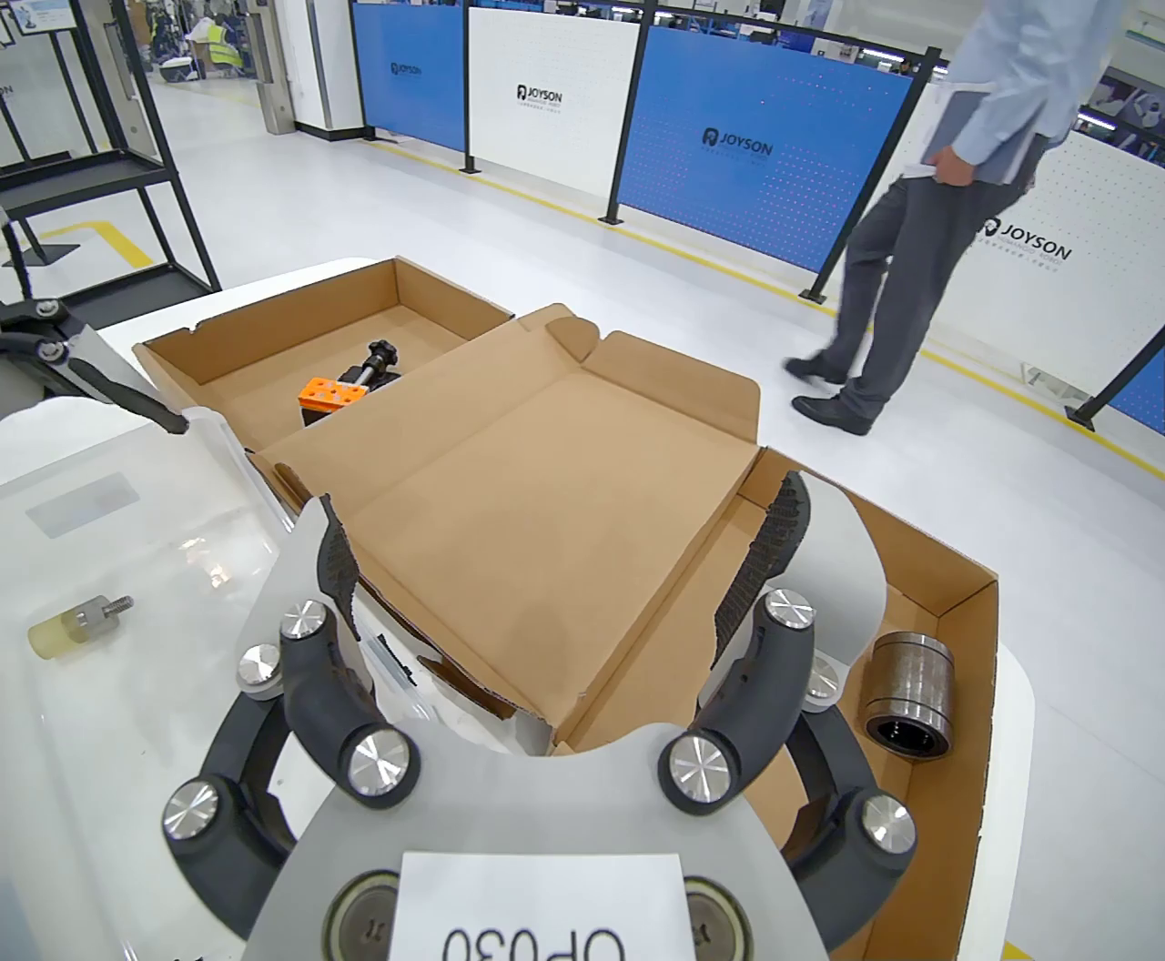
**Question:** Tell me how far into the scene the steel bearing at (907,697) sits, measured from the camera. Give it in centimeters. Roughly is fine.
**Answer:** Roughly 27 cm.

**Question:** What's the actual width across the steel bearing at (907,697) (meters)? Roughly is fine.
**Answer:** Roughly 0.06 m.

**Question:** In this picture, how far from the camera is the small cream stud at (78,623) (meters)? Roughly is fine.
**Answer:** Roughly 0.30 m.

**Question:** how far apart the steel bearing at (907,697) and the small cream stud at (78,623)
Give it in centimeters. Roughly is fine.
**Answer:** Roughly 56 cm.

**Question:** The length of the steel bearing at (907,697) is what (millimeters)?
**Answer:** Roughly 84 mm.

